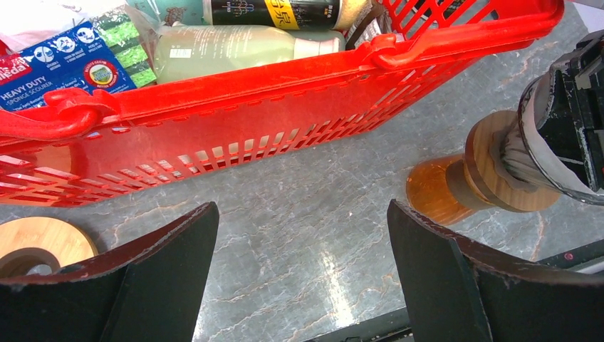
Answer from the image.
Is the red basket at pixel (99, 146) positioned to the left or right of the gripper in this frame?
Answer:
left
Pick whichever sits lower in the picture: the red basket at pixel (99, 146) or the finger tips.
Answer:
the finger tips
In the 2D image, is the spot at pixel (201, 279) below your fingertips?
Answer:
yes
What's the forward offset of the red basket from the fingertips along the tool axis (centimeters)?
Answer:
5.3
